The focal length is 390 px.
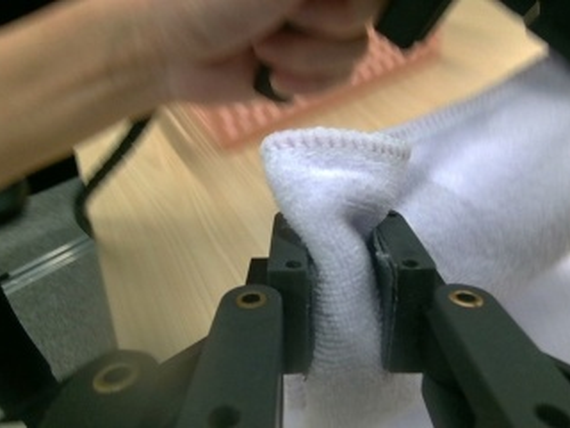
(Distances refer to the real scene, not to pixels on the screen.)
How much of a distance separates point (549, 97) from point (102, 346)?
1.19 m

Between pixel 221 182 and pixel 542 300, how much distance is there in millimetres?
255

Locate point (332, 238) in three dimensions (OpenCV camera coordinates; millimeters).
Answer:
(11, 5, 86)

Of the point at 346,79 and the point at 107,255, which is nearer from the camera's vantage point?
the point at 346,79

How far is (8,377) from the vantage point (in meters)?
0.42

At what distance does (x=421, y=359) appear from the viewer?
78mm

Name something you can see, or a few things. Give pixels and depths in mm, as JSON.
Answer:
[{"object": "towel", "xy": [342, 205], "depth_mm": 88}]

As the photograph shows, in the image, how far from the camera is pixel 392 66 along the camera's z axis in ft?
1.34

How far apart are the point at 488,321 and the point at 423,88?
1.244 ft

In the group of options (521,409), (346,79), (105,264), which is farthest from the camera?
(105,264)

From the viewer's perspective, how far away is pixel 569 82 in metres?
0.14

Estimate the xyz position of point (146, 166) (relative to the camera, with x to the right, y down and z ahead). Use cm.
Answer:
(-13.8, -4.7, 39.3)

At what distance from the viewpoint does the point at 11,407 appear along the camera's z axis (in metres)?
0.44

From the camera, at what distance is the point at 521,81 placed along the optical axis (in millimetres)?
151

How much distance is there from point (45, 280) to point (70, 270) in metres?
0.08

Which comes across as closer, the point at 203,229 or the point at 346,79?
the point at 346,79

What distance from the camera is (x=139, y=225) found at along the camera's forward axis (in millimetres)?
330

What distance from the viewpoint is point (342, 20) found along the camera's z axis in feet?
0.53
